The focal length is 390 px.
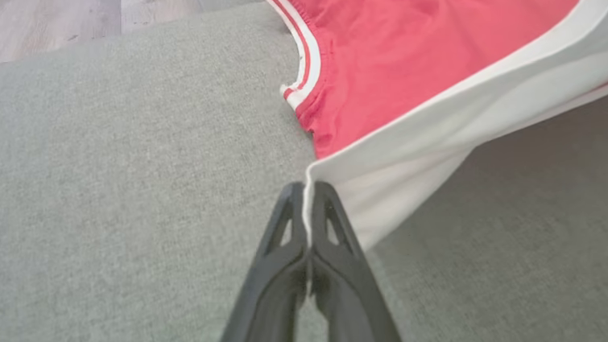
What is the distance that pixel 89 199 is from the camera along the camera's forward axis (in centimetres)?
20.3

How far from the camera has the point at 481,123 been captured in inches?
4.81

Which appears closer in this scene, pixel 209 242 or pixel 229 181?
pixel 209 242

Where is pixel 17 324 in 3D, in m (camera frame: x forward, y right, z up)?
(0.161, -0.119, -0.064)

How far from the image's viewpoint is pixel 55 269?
177mm

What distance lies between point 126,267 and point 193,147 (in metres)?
0.076

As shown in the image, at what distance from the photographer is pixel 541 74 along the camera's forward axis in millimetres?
124

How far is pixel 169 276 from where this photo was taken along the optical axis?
171 millimetres

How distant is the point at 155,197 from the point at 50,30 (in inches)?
54.05

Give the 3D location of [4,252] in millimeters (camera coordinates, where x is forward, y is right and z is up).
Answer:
(186, -143, -39)

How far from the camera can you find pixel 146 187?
0.673 feet

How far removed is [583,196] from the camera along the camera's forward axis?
188 mm

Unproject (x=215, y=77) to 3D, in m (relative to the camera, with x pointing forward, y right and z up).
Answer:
(0.272, -0.062, 0.065)

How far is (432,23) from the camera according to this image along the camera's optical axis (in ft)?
0.863

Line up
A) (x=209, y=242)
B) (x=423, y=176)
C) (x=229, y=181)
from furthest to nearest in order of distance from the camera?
(x=229, y=181)
(x=209, y=242)
(x=423, y=176)

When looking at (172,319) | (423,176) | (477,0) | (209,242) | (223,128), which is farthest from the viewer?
(477,0)

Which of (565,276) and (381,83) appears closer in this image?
(565,276)

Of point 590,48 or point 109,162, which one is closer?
point 590,48

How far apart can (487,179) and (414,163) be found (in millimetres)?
95

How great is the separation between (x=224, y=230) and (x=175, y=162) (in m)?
0.056

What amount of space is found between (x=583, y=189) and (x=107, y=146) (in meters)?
0.258

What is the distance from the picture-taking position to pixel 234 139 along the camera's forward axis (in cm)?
22.5

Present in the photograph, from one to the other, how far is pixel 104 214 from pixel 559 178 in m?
0.229
